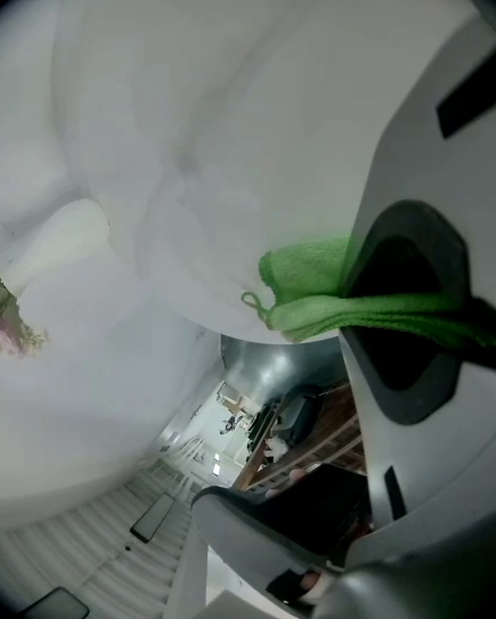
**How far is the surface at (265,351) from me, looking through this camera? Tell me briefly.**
It's about 194.1 centimetres away.

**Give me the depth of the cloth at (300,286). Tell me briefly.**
11.1 centimetres, roughly.

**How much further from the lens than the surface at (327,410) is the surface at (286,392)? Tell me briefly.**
Around 103.9 centimetres, I think.

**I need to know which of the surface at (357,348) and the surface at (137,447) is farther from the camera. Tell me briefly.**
The surface at (137,447) is the more distant one.

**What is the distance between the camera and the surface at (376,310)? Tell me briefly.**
8.4 centimetres, roughly.

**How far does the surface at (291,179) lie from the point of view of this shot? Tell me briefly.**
The surface at (291,179) sits about 8.7 centimetres away.

